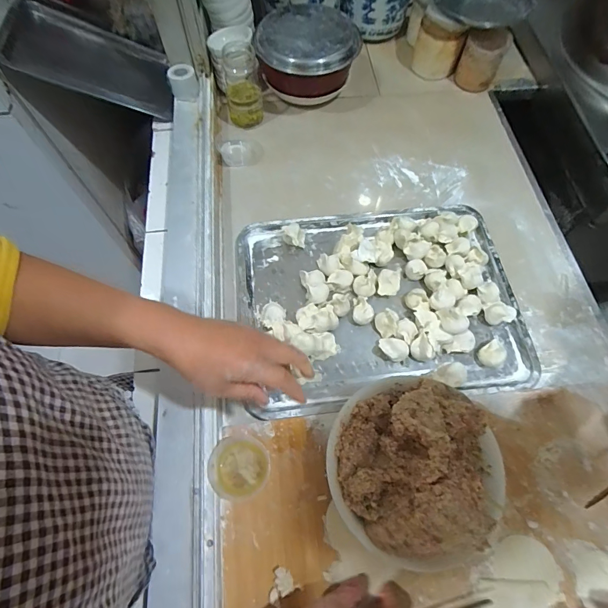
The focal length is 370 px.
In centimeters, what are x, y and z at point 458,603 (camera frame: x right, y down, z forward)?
(17.3, 33.4, 41.0)

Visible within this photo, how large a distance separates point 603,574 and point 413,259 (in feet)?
1.496

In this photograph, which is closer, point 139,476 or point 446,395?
point 139,476

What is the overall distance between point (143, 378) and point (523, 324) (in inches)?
22.83

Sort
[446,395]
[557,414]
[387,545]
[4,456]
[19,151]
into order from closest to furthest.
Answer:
[4,456]
[387,545]
[446,395]
[557,414]
[19,151]

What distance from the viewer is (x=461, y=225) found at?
2.082ft

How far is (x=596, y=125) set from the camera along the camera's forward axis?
2.981ft

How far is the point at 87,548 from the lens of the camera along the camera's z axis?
0.266 metres

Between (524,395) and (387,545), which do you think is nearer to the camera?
(387,545)

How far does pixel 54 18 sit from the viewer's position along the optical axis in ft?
2.290

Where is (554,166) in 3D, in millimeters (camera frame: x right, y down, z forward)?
(554, -304, 814)

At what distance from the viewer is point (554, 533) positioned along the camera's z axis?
0.443 meters

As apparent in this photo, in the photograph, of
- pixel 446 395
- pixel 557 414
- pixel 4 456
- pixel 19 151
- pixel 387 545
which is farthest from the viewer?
pixel 19 151

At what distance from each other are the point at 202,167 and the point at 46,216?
0.497 m

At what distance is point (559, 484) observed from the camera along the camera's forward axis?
1.520ft

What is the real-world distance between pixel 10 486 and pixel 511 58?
1.136 metres

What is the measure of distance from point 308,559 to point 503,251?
1.842 ft

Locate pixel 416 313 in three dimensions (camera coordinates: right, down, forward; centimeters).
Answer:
(17.1, 1.4, 55.8)

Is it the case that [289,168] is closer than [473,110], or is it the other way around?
[289,168]

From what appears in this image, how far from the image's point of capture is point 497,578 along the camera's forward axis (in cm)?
42.1

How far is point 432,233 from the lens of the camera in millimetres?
628

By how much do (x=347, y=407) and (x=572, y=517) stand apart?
12.18 inches

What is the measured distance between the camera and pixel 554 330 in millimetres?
582
